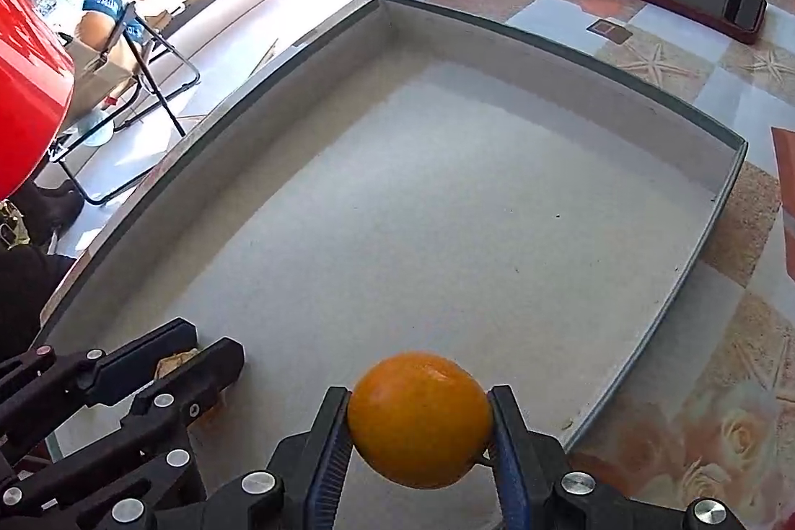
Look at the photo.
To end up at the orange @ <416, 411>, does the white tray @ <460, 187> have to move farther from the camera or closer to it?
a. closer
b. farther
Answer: a. closer
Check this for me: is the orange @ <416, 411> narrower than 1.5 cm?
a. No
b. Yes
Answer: a. No
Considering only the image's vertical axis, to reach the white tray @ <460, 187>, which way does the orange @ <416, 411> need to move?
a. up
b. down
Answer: a. up
